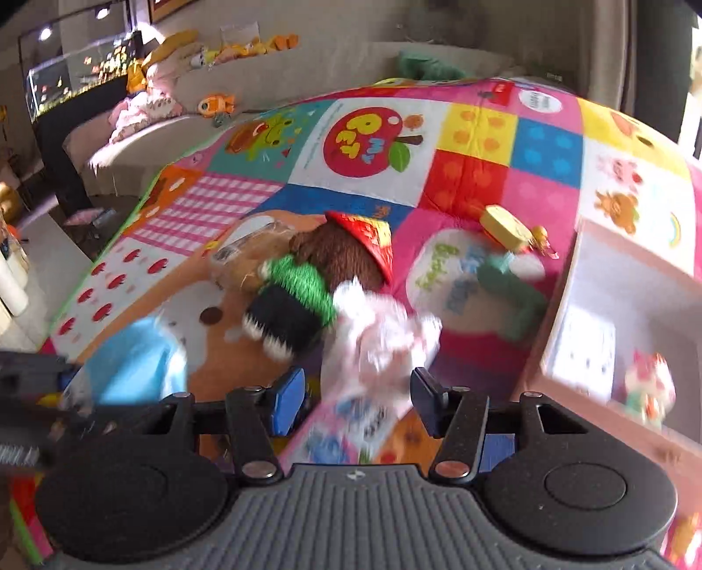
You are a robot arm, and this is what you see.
In terms of depth, which comes first from the camera: the spot at pixel x=527, y=130 or the spot at pixel x=472, y=85?
a) the spot at pixel x=527, y=130
b) the spot at pixel x=472, y=85
-> a
In terms of depth, which comes first from the camera: the spot at pixel x=96, y=157 or the spot at pixel x=113, y=294?
a) the spot at pixel x=96, y=157
b) the spot at pixel x=113, y=294
-> b
In terms of depth, which comes first from the camera: the spot at pixel x=156, y=421 or the spot at pixel x=220, y=42?
a) the spot at pixel x=156, y=421
b) the spot at pixel x=220, y=42
-> a
What is the distance between the camera and the spot at pixel x=96, y=219?
a) 61.7 centimetres
b) 111.7 centimetres
c) 202.5 centimetres
-> b
How far are the spot at pixel x=113, y=294 and the spot at pixel x=96, y=219 from each other?
a) 68.7 centimetres
b) 126.2 centimetres
c) 426.4 centimetres
d) 232.0 centimetres
-> b
